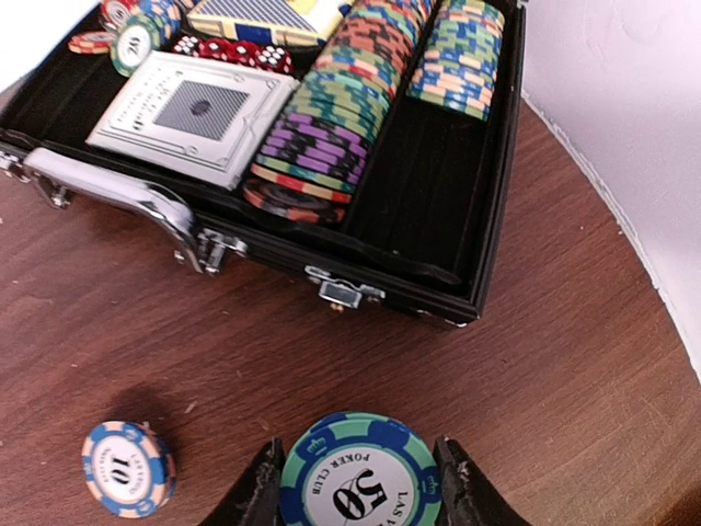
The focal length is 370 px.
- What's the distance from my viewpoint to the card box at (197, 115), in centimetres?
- about 15 cm
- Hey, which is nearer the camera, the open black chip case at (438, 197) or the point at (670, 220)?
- the open black chip case at (438, 197)
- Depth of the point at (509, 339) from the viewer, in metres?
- about 0.14 m
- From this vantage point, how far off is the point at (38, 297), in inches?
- about 6 in
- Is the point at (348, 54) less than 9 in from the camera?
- yep
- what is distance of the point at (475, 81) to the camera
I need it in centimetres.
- about 15 cm
